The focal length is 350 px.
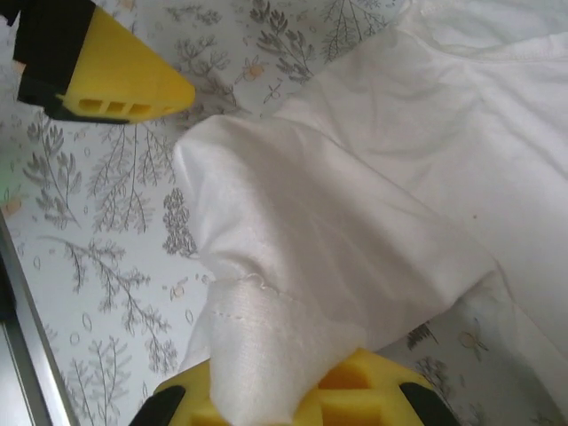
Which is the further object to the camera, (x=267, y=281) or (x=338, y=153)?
(x=338, y=153)

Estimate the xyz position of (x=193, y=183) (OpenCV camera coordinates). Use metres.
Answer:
(-0.029, -0.009, 0.109)

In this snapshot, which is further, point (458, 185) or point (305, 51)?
point (305, 51)

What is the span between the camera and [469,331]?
0.194m

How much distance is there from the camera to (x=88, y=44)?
161mm

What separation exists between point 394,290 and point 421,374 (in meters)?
0.050

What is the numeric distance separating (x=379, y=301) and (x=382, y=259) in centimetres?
2.5

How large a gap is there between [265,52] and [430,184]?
0.165 metres

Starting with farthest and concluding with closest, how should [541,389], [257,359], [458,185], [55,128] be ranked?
[55,128] > [458,185] > [541,389] > [257,359]

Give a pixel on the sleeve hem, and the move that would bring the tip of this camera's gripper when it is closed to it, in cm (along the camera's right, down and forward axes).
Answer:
(266, 355), offset (-0.5, -1.0, -3.1)

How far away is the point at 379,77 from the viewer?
26.2 centimetres

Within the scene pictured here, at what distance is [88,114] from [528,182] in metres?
0.263

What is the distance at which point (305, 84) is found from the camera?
26.4cm

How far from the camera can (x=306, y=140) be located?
0.215m

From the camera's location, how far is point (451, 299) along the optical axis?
188 mm

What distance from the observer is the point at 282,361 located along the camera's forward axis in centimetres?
6.3

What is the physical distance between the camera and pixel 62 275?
220 millimetres

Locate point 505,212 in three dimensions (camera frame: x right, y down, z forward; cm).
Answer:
(13.9, 0.0, 21.8)
